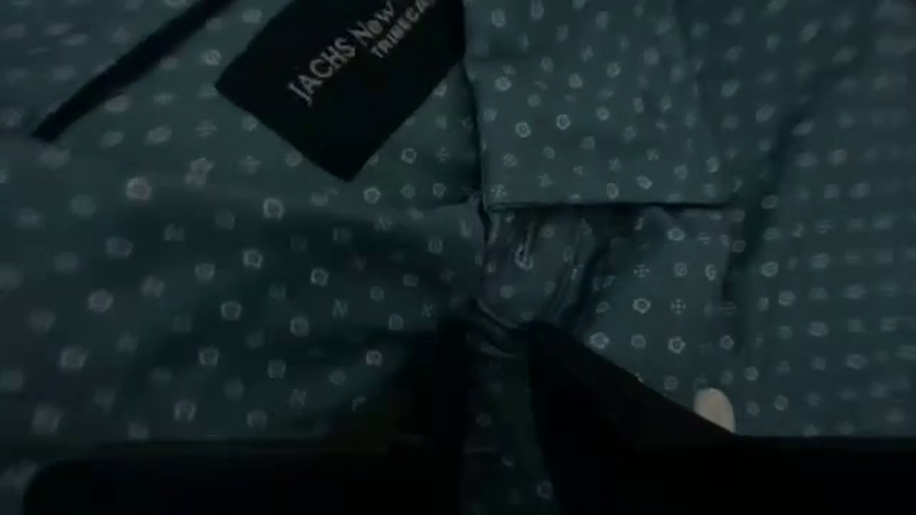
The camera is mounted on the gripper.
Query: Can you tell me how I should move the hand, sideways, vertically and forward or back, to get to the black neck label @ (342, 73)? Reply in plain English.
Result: The black neck label @ (342, 73) is 0.036m left, 0.060m up and 0.011m forward.
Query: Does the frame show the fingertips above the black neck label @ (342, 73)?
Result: No.
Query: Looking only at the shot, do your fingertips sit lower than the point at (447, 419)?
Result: No.
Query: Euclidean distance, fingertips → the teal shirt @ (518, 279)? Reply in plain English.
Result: The gap is 0.017m.
